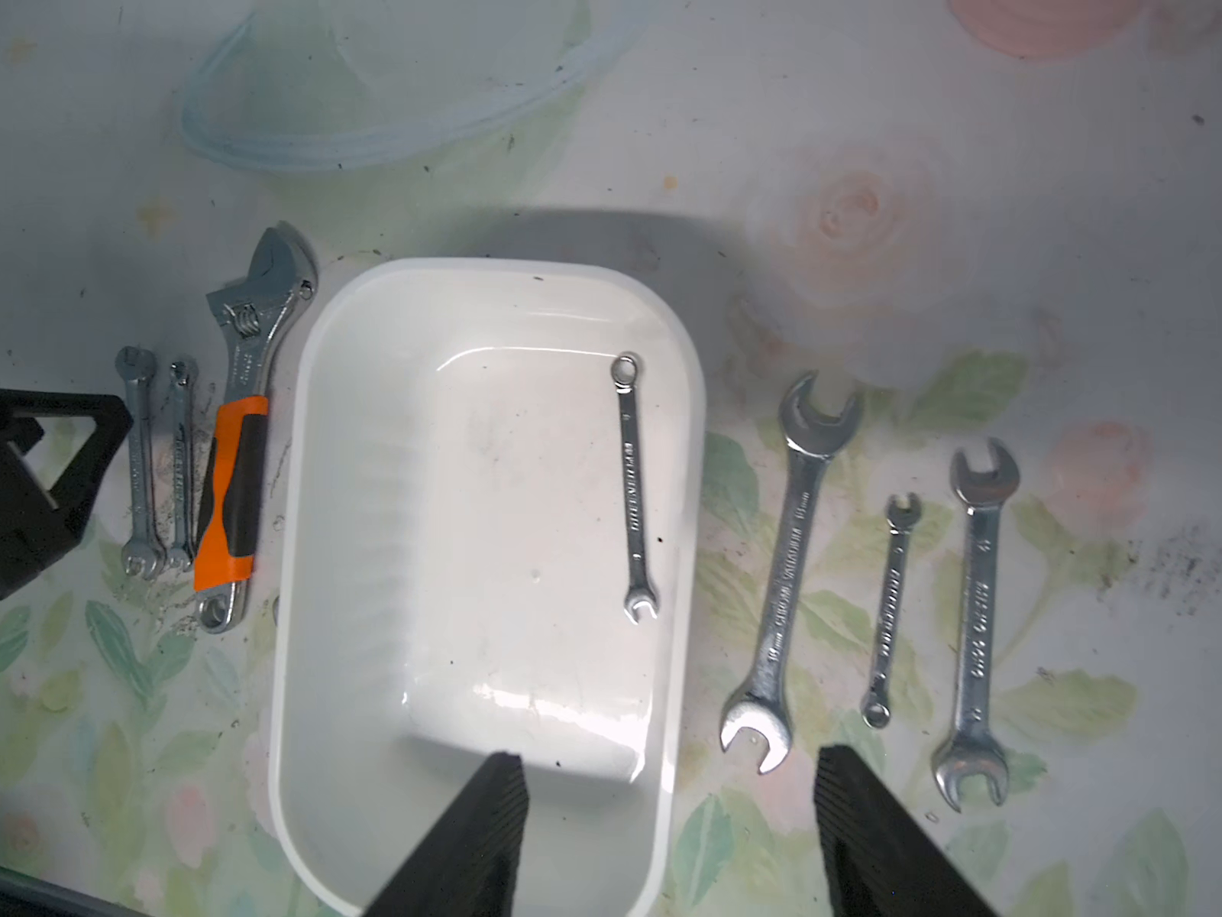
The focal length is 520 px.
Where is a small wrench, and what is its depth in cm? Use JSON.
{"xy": [900, 517], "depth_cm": 23.6}
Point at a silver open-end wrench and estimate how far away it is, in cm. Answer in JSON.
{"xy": [641, 600], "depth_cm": 25.3}
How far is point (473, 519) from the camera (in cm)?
26.5
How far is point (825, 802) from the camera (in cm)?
8.8
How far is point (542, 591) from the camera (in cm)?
26.0
